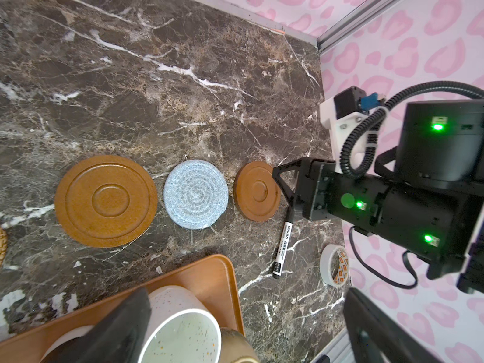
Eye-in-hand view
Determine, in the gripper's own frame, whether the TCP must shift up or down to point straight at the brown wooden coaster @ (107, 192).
down
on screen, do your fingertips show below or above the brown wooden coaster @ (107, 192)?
below
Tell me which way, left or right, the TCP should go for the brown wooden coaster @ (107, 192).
left
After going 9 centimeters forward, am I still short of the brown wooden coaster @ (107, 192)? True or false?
true
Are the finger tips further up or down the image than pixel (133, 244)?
down
